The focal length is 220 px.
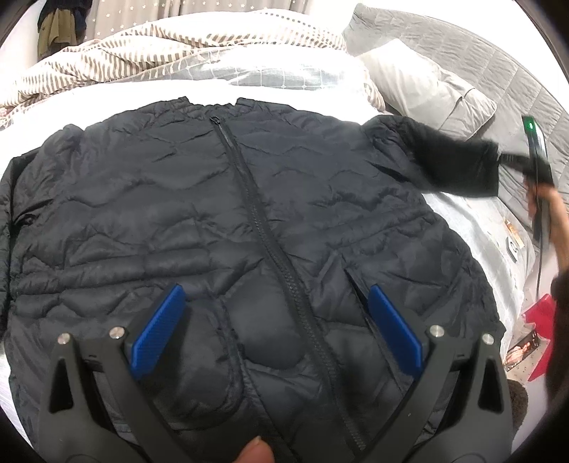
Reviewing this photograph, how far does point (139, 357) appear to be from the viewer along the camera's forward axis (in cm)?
5.7

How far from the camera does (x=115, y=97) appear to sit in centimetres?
35.2

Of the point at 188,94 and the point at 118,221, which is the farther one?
the point at 188,94

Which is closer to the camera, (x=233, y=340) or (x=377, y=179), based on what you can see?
(x=233, y=340)

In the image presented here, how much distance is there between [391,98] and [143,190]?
910mm

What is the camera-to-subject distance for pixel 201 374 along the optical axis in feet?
0.32

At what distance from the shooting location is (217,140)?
0.845 ft

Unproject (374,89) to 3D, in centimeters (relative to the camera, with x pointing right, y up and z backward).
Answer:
(33.0, 47.6, -57.9)

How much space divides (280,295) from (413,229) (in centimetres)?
18.0

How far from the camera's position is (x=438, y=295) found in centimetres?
15.6

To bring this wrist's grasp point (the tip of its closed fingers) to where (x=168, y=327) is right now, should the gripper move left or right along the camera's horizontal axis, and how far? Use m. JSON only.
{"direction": "left", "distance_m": 0.051}

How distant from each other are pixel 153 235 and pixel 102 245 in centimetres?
4.3

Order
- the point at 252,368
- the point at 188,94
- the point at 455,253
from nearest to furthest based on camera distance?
the point at 252,368 < the point at 455,253 < the point at 188,94

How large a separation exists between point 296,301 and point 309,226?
0.07 meters

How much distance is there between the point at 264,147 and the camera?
26.2cm

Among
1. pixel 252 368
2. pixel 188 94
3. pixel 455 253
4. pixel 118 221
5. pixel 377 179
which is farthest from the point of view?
pixel 188 94

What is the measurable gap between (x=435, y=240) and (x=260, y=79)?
0.57 meters

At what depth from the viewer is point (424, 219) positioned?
0.791 feet

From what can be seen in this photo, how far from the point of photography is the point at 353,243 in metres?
0.19

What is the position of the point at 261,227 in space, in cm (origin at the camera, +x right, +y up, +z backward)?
(-1.3, 0.3, -18.1)

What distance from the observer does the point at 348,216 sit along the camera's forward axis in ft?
0.72

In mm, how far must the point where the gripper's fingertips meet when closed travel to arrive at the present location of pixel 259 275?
25

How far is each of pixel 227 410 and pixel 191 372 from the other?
0.03 metres

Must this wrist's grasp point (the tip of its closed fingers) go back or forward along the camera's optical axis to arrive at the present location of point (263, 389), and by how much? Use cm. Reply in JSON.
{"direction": "back", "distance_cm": 2.8}

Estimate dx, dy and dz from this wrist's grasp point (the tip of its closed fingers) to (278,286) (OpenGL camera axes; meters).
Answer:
(0.002, -0.004, -0.019)

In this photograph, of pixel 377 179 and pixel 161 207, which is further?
pixel 377 179

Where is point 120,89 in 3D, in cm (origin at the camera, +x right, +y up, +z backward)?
(-41.8, 37.7, -38.5)
